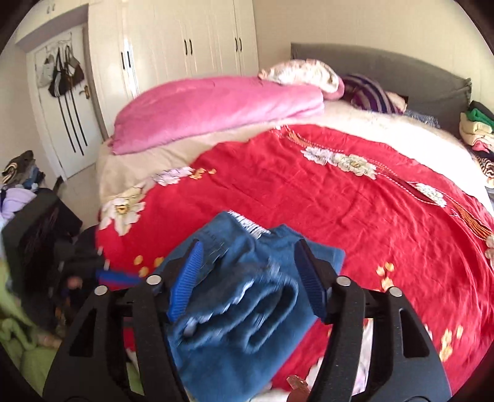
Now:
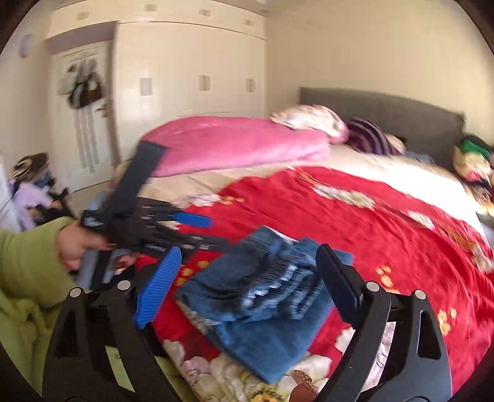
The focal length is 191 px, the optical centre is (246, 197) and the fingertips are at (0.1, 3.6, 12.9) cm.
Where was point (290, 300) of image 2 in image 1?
[244, 327]
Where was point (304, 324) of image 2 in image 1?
[265, 353]
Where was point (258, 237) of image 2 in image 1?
[215, 230]
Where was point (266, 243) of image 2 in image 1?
[224, 240]
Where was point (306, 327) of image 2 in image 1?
[267, 356]
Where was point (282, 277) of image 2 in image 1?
[230, 300]
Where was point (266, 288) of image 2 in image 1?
[208, 315]
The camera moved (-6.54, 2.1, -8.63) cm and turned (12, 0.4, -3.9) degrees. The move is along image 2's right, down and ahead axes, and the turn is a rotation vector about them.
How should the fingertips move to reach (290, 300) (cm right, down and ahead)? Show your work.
Same point in image 1: (244, 327)
Lens distortion: too large to triangulate
Depth ≈ 20.6 cm
Right of the camera ≈ 5.4 cm
Down from the camera ≈ 12.6 cm
From the fingertips = (right, down, depth) - fingertips = (5.4, 12.6, 20.6) - (0.1, 3.6, 12.9) = (5.3, 9.0, 7.7) cm
Between the fingers? no
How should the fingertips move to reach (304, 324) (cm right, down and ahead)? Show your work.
Same point in image 1: (265, 353)
Lens distortion: too large to triangulate
Depth ≈ 19.4 cm
Right of the camera ≈ 7.3 cm
Down from the camera ≈ 16.0 cm
From the fingertips = (right, down, depth) - fingertips = (7.3, 16.0, 19.4) - (0.1, 3.6, 12.9) = (7.2, 12.4, 6.5) cm
Between the fingers? no
